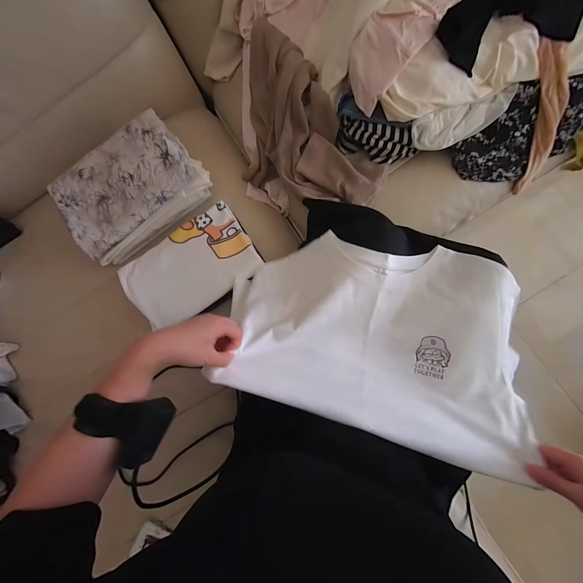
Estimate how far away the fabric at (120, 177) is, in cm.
53.6
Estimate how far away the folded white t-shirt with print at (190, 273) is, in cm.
49.9
